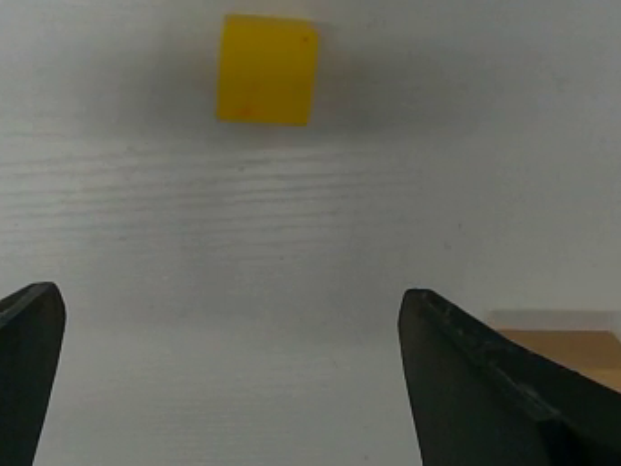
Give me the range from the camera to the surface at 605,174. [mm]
About 235 millimetres from the camera.
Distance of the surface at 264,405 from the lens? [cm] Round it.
It's about 26 centimetres away.
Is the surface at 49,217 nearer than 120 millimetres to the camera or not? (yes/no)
no
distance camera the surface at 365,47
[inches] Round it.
Its depth is about 8 inches.
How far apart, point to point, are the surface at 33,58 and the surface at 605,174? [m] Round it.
Around 0.18 metres.
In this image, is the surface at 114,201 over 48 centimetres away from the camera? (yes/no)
no
